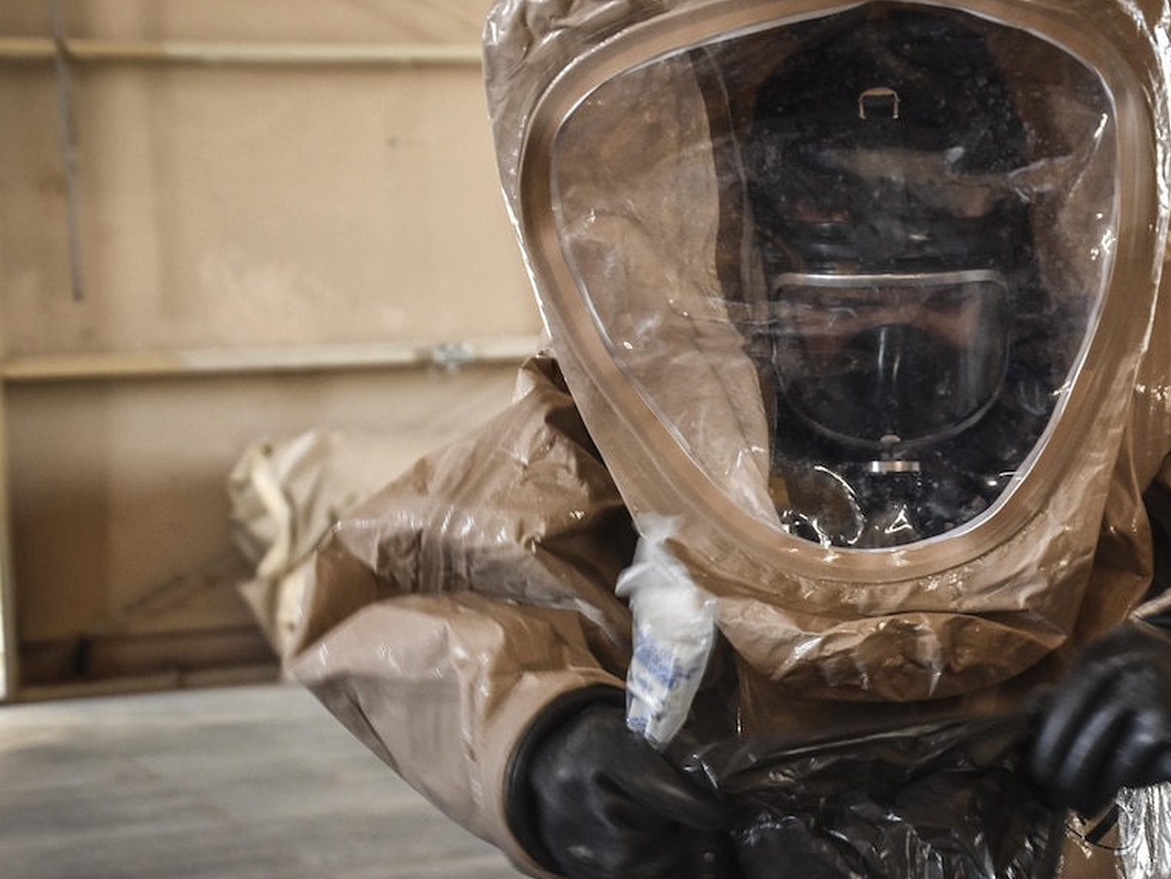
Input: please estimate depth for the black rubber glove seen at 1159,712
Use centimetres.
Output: 149 centimetres
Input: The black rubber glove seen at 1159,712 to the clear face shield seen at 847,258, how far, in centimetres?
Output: 43 centimetres
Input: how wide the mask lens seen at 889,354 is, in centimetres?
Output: 17 centimetres
